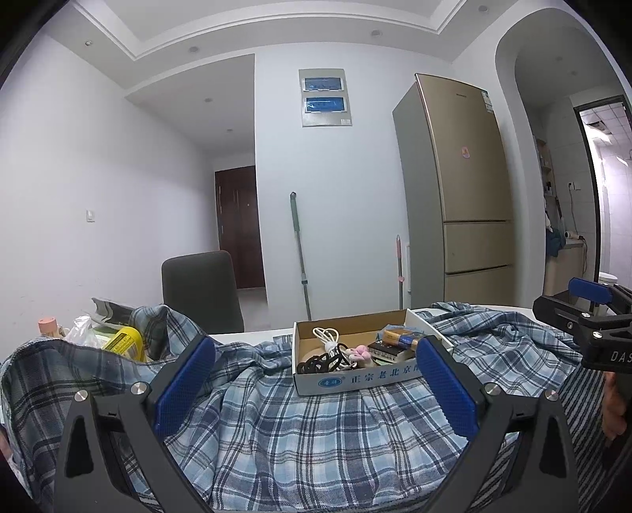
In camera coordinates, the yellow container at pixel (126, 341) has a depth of 24.1 cm.
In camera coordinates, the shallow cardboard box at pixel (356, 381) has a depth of 30.4 cm.
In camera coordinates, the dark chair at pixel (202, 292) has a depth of 103.1 cm.
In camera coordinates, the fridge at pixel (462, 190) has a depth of 99.7 cm.
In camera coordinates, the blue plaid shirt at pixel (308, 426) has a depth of 24.3 cm.
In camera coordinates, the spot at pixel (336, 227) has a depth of 150.8 cm.
